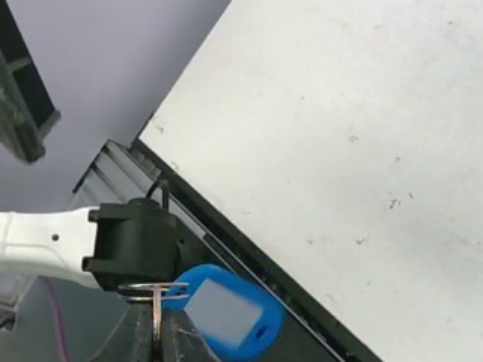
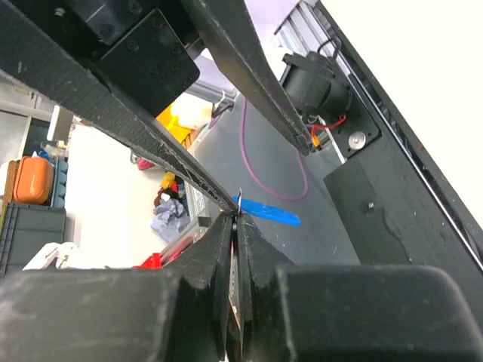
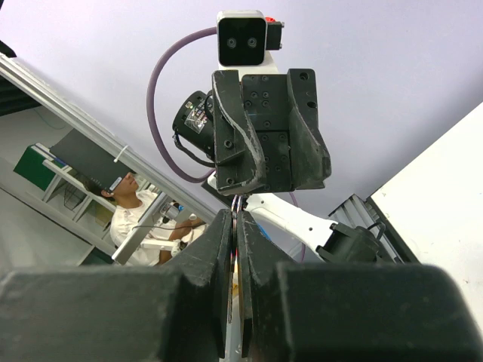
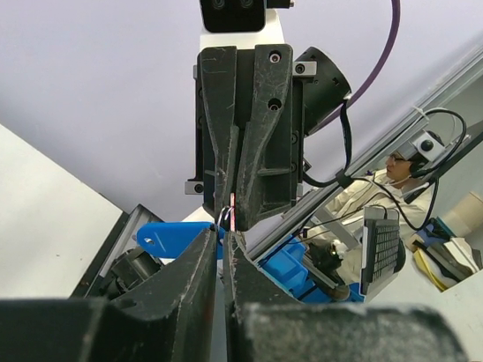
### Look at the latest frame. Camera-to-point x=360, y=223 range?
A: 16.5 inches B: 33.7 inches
B

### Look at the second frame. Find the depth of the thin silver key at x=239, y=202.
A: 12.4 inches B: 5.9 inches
B

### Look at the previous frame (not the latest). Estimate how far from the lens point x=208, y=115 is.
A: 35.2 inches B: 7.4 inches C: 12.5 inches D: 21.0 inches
C

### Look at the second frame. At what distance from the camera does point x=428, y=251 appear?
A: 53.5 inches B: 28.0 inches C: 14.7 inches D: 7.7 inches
C

